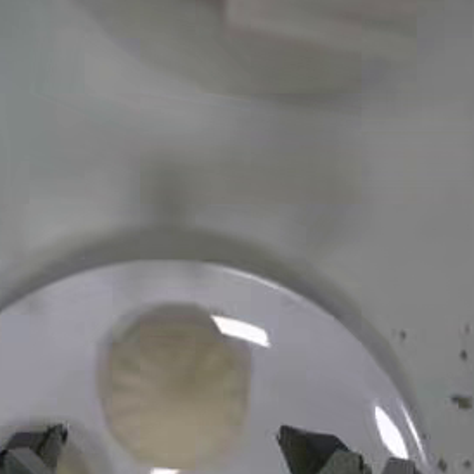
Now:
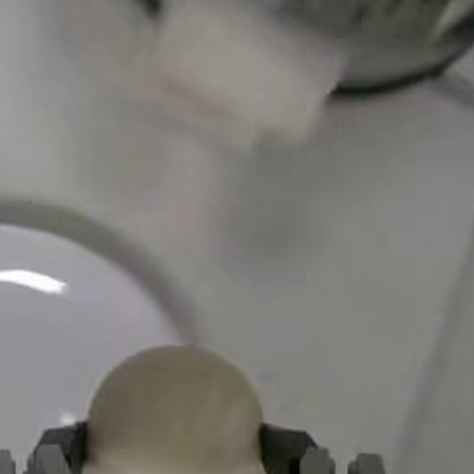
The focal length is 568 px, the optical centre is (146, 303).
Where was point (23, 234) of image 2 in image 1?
[135, 268]
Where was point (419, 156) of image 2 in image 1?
out of view
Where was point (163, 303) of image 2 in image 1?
[320, 300]
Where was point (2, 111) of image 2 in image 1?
[63, 136]
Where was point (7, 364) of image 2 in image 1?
[162, 432]
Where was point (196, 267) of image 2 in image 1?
[344, 244]
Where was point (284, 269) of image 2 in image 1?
[449, 213]
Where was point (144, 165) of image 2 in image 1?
[244, 144]
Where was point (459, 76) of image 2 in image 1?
out of view
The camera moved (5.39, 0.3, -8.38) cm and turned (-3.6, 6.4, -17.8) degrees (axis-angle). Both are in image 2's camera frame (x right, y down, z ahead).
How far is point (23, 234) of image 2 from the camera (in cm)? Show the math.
Same point in image 1: (135, 268)
Lens distortion: small
Without the rotation = (135, 268) rotated by (3.6, -6.4, 17.8) degrees = (89, 221)
Shift in x = 89 − 23 = 66 px
Pixels from centre = 89 − 146 = -57 px
Depth = (focal length × move right − pixels from centre × move ahead) ÷ shift = (568 × 5.39 − (-57) × (-8.38)) ÷ 66 = (3061.52 − 477.66) ÷ 66 = 2583.86 ÷ 66 = 39.1 cm
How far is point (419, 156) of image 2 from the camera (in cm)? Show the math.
Same point in image 1: out of view, so can't triangulate
Depth ≈ 49.4 cm
